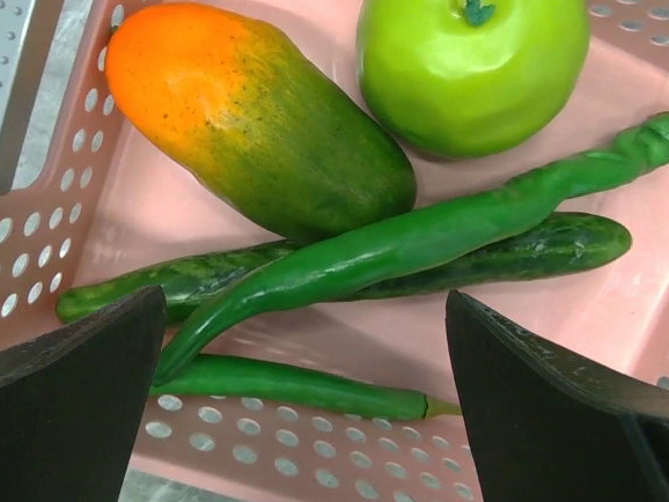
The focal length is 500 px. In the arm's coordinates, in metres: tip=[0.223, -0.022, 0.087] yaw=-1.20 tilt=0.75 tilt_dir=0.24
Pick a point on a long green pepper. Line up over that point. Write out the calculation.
Long green pepper: at (417, 241)
Where the gripper would land: (300, 286)
Error right in the picture ≈ 0.038 m
Error up in the picture ≈ 0.015 m
Picture right, in the arm's axes = (cos(yaw), sin(yaw)) = (cos(-1.20), sin(-1.20)) = (0.362, -0.932)
Picture up, in the arm's axes = (-sin(yaw), cos(yaw)) = (0.932, 0.362)
Move = error right * picture right + error up * picture up = 0.038 * (0.362, -0.932) + 0.015 * (0.932, 0.362) = (0.028, -0.030) m
Goal = tip + move = (0.223, -0.022) + (0.028, -0.030) = (0.251, -0.052) m
Length of the move = sqrt(0.028^2 + (-0.030)^2) = 0.041 m
Lined up to begin with (within 0.02 m)? 0.041 >= 0.02, so no
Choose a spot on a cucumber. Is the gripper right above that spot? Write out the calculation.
Cucumber: at (576, 241)
Where the gripper would land: (300, 286)
Error right in the picture ≈ 0.112 m
Error up in the picture ≈ 0.011 m
Picture right, in the arm's axes = (cos(yaw), sin(yaw)) = (cos(-1.20), sin(-1.20)) = (0.362, -0.932)
Picture up, in the arm's axes = (-sin(yaw), cos(yaw)) = (0.932, 0.362)
Move = error right * picture right + error up * picture up = 0.112 * (0.362, -0.932) + 0.011 * (0.932, 0.362) = (0.051, -0.100) m
Goal = tip + move = (0.223, -0.022) + (0.051, -0.100) = (0.274, -0.122) m
Length of the move = sqrt(0.051^2 + (-0.100)^2) = 0.112 m
Lined up (within 0.02 m)? 0.112 >= 0.02, so no
